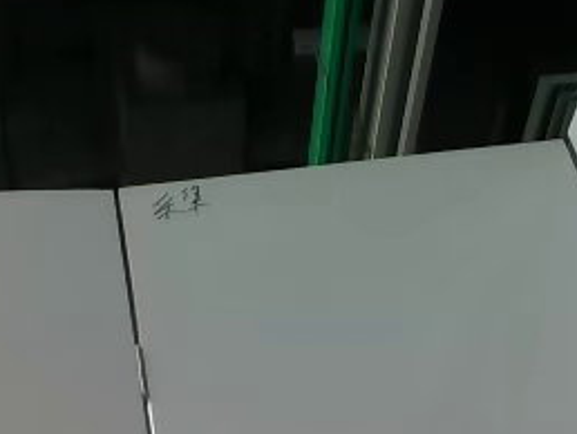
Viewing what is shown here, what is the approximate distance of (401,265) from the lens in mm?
1132

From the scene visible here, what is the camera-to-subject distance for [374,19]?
2.993m

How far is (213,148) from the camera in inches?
143.53

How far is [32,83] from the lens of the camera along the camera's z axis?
351.8 centimetres

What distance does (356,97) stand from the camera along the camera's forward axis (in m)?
3.196

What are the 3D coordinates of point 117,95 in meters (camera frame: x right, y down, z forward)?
(-0.440, -0.316, 3.544)

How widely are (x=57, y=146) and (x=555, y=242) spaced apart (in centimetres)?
263.0

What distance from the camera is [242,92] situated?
354.7 cm

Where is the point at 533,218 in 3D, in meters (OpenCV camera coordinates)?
(0.214, 0.002, 1.173)

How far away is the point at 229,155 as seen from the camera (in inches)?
143.98

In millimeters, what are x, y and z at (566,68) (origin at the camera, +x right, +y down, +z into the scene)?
(703, -375, 3363)

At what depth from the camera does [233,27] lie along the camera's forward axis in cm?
343.0

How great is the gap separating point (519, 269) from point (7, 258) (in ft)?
1.372

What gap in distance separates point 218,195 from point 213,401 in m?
0.205

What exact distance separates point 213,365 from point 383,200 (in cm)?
22.3

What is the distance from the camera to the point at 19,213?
1.146 metres
